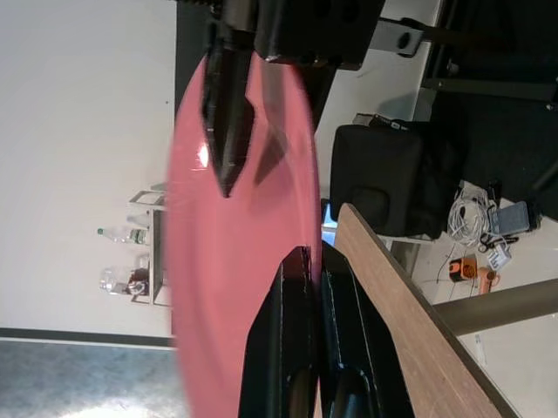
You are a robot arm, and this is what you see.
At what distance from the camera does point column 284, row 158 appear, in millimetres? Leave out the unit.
145
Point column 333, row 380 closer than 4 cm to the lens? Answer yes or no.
no
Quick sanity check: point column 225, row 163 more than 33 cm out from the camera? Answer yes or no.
no
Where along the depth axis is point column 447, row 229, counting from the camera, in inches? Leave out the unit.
50.7
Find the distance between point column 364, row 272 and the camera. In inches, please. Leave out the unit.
16.8
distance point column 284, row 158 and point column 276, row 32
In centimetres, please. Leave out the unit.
5.1
